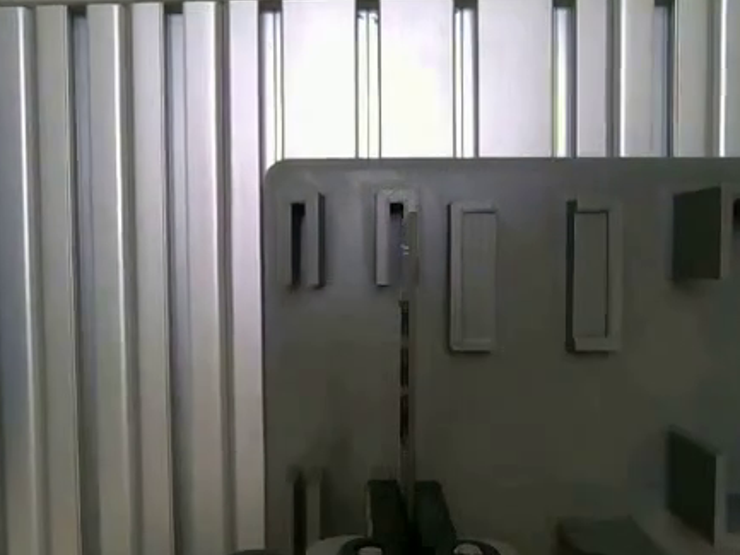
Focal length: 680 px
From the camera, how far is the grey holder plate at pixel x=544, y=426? 10.5 inches
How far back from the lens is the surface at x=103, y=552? 10.8 inches
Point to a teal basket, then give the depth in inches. This image doesn't seem to have a teal basket in it.
